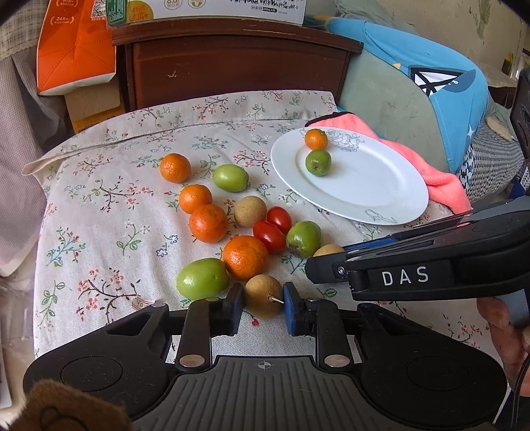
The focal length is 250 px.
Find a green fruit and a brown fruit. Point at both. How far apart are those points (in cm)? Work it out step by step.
Green fruit: at (203, 278), depth ≈ 15.1 cm
Brown fruit: at (262, 287), depth ≈ 13.8 cm
Gap in the image plane ≈ 3.8 cm
Depth gap = 15.1 - 13.8 = 1.3 cm
Total distance = √(gap in the image plane² + depth gap²) = √(3.8² + 1.3²) = 4.0 cm
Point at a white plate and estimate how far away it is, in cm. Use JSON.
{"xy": [370, 184], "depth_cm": 27.6}
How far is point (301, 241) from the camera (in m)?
0.183
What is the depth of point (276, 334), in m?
0.153
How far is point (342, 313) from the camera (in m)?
0.099
